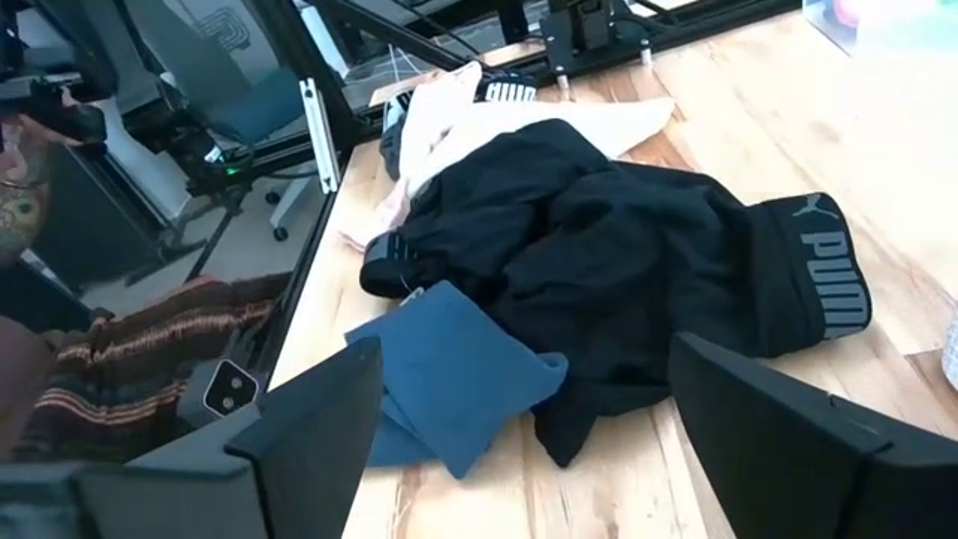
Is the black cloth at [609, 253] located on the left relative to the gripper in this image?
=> No
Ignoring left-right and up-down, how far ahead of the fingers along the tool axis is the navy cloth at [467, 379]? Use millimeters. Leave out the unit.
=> 160
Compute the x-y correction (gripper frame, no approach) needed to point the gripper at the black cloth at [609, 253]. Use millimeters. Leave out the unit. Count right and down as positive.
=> (61, 39)
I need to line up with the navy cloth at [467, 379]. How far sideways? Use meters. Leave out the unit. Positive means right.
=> -0.026
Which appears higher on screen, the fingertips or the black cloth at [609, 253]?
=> The black cloth at [609, 253]
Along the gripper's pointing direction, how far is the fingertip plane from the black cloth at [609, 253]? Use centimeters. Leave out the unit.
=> 19.0
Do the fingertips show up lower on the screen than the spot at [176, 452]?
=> No
